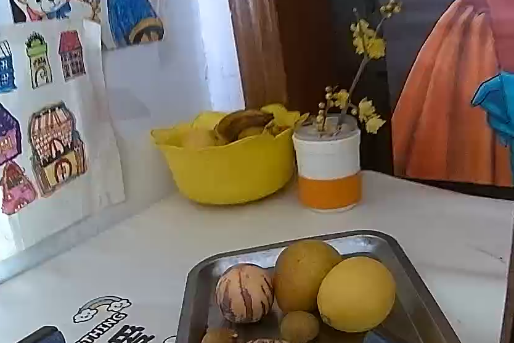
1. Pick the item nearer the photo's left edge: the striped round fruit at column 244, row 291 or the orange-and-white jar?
the striped round fruit
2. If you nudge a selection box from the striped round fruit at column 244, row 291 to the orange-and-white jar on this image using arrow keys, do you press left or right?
right
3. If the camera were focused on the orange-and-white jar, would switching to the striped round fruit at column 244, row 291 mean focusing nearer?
yes
